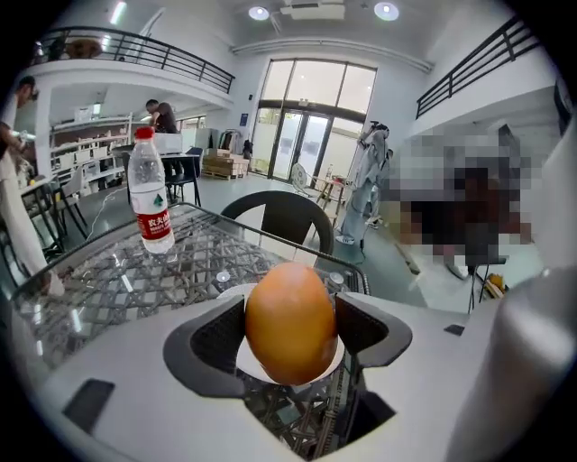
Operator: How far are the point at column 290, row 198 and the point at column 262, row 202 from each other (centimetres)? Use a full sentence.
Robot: The point at column 262, row 202 lies at a distance from the point at column 290, row 198 of about 15.6 cm.
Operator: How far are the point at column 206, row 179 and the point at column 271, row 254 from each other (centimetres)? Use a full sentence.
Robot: The point at column 271, row 254 lies at a distance from the point at column 206, row 179 of about 375.6 cm.
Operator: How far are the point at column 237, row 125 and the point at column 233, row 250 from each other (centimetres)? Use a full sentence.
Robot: The point at column 233, row 250 lies at a distance from the point at column 237, row 125 of about 515.6 cm.
